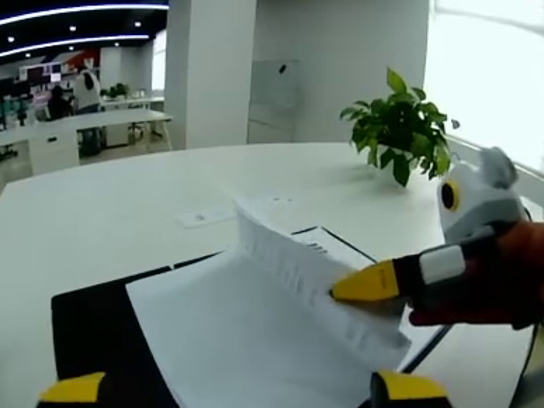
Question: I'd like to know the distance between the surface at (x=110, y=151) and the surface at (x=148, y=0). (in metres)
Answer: 3.053 metres.

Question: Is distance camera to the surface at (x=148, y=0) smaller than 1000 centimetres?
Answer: Yes.

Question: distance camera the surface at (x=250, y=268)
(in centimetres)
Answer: 42.3 centimetres.

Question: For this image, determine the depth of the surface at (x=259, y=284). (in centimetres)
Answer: 38.8 centimetres.

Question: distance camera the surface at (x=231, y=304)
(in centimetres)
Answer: 34.8 centimetres.

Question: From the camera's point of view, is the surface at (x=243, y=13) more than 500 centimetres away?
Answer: No.

